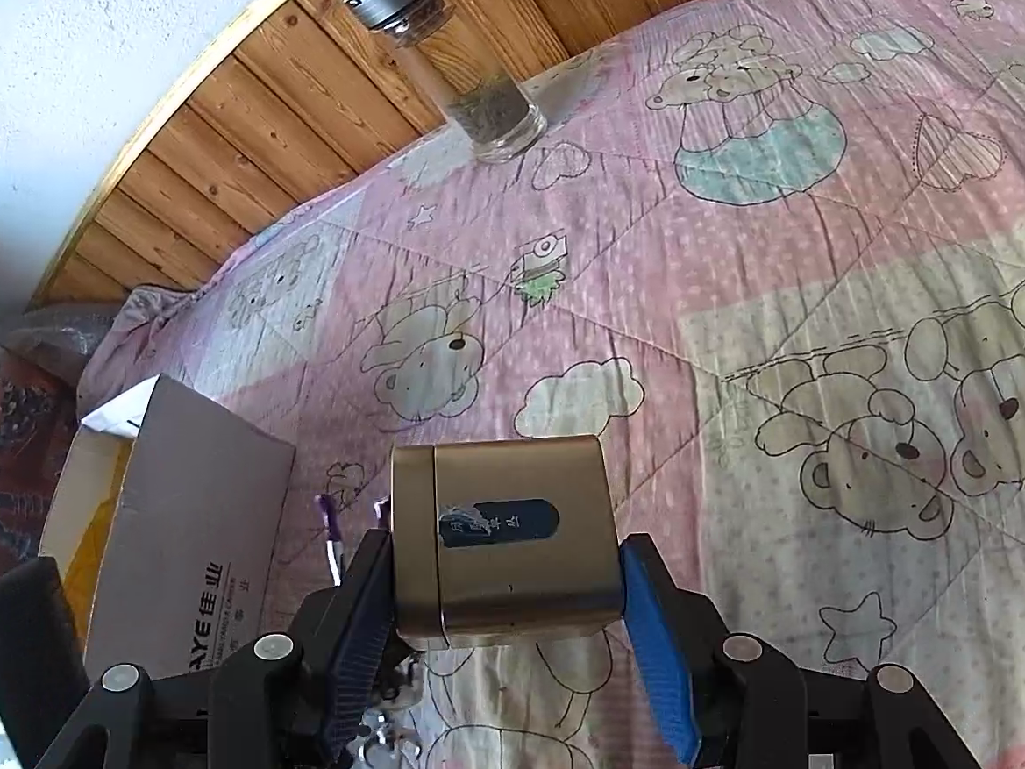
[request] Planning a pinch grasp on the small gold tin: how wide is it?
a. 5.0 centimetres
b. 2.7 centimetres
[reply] a. 5.0 centimetres
